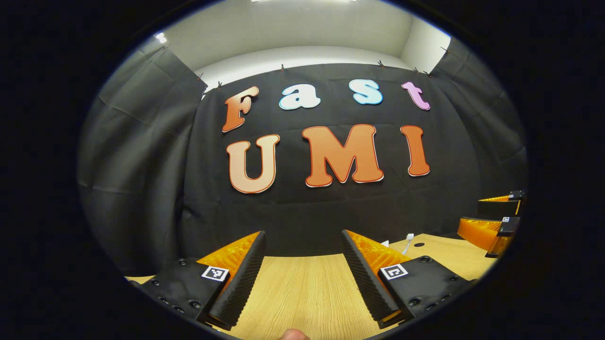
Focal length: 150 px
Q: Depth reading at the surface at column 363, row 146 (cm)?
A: Seen from the camera, the surface at column 363, row 146 lies at a depth of 71.5 cm.
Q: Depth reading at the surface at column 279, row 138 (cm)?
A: Seen from the camera, the surface at column 279, row 138 lies at a depth of 79.3 cm.
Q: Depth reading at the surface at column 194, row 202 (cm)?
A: Seen from the camera, the surface at column 194, row 202 lies at a depth of 76.0 cm.
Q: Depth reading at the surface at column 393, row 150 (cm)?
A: Seen from the camera, the surface at column 393, row 150 lies at a depth of 69.0 cm.
